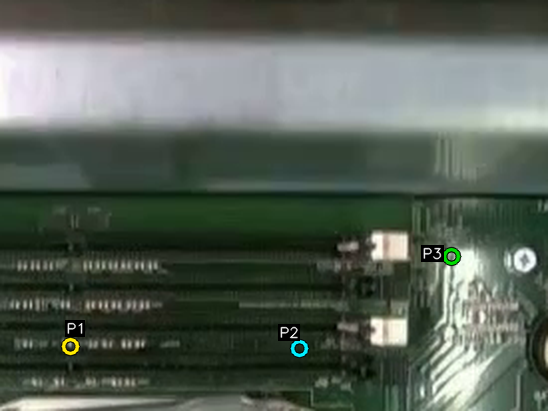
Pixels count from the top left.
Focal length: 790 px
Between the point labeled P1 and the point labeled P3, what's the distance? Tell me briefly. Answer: Close to 0.103 m.
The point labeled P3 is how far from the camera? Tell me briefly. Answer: 0.214 m.
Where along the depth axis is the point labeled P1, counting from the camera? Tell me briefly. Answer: 0.199 m, roughly.
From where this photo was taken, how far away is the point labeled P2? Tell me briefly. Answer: 0.205 m from the camera.
